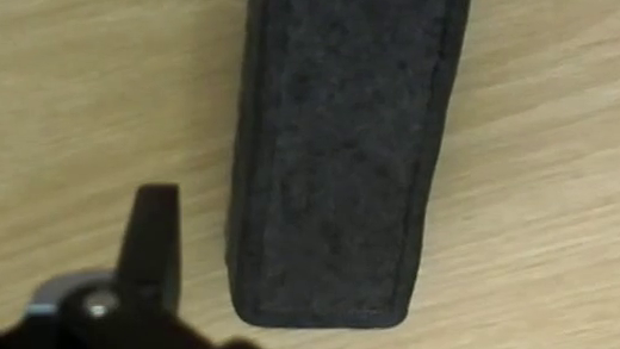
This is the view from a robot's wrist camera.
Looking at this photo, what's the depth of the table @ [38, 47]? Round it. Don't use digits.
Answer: Twenty-two centimetres.
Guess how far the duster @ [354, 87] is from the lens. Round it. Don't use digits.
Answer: Twenty-one centimetres.
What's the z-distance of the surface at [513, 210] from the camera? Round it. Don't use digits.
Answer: Twenty-seven centimetres.
